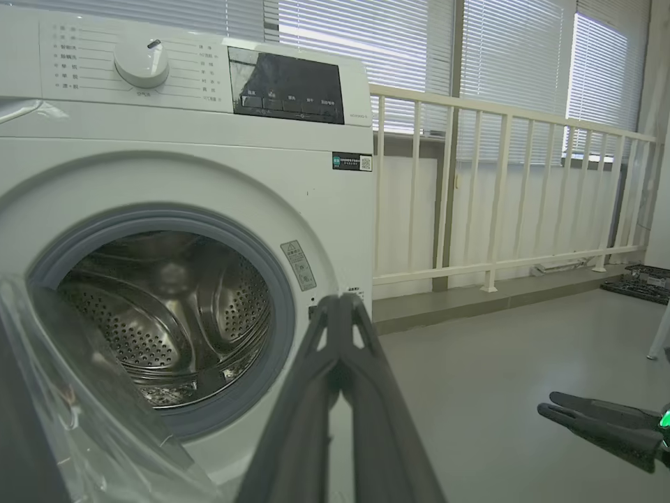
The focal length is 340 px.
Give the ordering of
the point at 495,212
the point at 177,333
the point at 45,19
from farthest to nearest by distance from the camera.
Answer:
the point at 495,212, the point at 177,333, the point at 45,19

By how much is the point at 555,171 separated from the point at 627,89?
0.681m

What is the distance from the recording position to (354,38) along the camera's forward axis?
116.1cm

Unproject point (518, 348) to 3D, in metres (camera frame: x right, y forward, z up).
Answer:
(0.665, 1.239, -0.354)

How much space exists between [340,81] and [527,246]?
1.510 m

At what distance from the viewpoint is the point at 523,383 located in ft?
3.411

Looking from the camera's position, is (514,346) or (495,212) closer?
(514,346)

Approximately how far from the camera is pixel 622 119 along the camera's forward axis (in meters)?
1.706

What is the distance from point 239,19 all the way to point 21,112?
2.744ft

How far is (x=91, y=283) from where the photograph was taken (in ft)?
1.931

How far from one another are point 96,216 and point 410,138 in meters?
1.155

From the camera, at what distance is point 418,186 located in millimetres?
1393

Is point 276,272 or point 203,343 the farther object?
point 203,343

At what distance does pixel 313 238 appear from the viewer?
0.489 meters

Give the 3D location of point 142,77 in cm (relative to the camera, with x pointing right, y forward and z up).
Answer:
(-20.0, 35.7, 18.1)

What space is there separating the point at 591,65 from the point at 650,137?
0.539m

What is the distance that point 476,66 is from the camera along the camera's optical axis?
4.436 ft

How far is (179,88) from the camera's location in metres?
0.384

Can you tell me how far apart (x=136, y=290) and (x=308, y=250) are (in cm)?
37.8

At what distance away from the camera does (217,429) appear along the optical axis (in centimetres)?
50.7

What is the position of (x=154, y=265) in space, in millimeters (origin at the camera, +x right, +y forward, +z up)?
(-347, 679, -27)

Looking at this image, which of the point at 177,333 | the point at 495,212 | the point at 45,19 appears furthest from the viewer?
the point at 495,212
